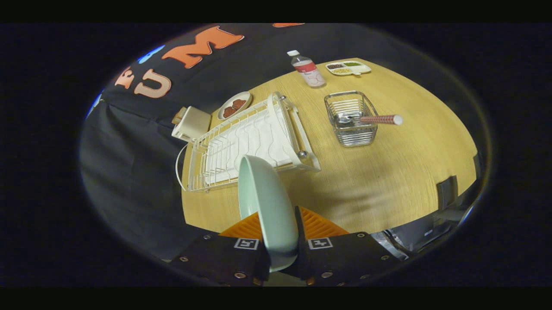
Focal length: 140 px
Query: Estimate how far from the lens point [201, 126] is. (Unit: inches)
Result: By my estimate, point [201, 126] is 23.1 inches from the camera.
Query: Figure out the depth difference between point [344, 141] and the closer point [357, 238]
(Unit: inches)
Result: Point [344, 141] sits deeper in the scene than point [357, 238], by 8.0 inches.
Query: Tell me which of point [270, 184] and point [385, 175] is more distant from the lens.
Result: In this photo, of point [270, 184] and point [385, 175], the more distant one is point [385, 175].
